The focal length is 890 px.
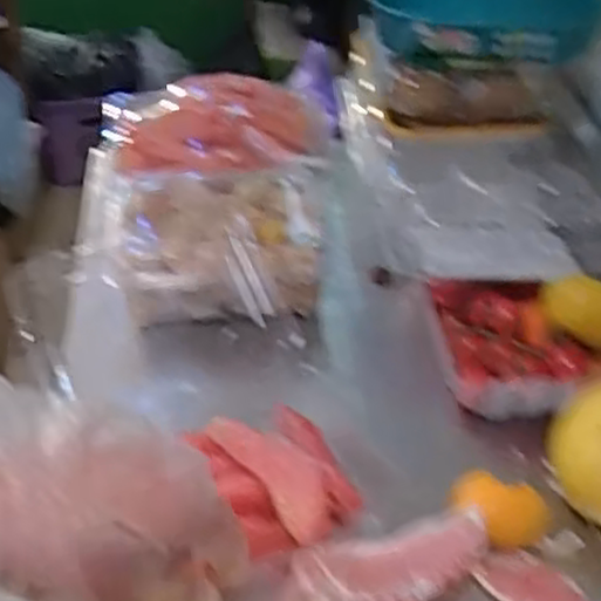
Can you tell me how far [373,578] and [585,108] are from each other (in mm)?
461

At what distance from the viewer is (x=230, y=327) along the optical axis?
0.699m

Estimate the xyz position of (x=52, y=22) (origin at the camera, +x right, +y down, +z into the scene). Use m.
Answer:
(-0.623, -0.697, 2.204)

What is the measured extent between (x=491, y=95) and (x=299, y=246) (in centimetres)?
20.5

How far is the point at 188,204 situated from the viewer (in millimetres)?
738

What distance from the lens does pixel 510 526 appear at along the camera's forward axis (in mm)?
544

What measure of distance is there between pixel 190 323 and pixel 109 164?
0.675 ft

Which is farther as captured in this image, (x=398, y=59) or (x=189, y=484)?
(x=398, y=59)

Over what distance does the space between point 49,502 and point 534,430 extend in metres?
0.397

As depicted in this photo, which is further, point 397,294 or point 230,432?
point 397,294

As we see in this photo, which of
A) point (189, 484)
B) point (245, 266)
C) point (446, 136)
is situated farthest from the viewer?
point (446, 136)

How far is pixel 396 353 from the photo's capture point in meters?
0.757

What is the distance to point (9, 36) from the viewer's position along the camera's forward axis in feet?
5.939

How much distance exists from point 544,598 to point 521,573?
0.020m

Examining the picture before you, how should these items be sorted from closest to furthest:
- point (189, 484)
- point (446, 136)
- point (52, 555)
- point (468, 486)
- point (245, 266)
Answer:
point (52, 555), point (189, 484), point (468, 486), point (245, 266), point (446, 136)

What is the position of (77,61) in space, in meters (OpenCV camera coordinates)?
(-0.527, -0.566, 2.084)

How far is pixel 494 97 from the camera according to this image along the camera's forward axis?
0.709m

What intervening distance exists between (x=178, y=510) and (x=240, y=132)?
497 mm

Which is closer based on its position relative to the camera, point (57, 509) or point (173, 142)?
point (57, 509)

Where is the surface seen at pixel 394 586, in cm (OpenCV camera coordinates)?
(5.3, 16.0, 50.6)

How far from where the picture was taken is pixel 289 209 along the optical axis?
2.403 ft

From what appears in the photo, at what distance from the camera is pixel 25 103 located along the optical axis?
6.423 ft

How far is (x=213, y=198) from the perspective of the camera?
73.1cm
